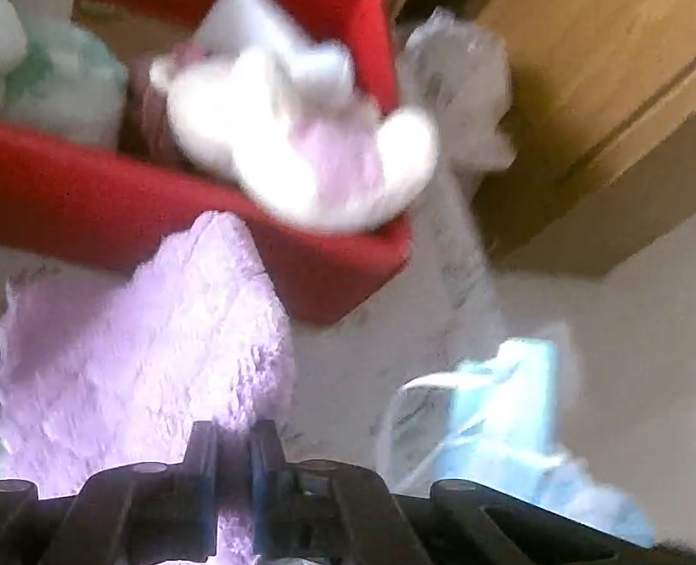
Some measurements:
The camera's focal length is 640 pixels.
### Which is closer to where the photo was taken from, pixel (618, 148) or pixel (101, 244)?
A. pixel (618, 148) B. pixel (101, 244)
B. pixel (101, 244)

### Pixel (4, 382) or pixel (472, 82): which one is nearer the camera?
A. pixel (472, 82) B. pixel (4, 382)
B. pixel (4, 382)

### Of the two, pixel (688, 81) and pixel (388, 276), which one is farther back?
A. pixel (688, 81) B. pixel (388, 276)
A. pixel (688, 81)

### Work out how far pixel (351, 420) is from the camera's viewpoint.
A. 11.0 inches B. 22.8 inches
A. 11.0 inches

